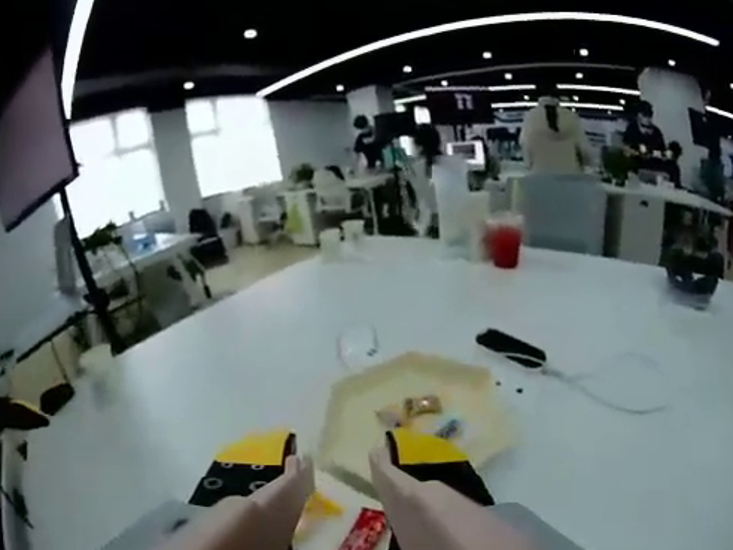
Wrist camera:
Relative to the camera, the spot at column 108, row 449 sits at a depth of 28.7 cm.
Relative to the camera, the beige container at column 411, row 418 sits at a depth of 33.7 cm.
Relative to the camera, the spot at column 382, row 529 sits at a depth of 20.4 cm.
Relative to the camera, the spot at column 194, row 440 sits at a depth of 32.6 cm.
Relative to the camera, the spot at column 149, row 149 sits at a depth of 368.3 cm.
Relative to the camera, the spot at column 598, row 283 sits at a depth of 57.1 cm.
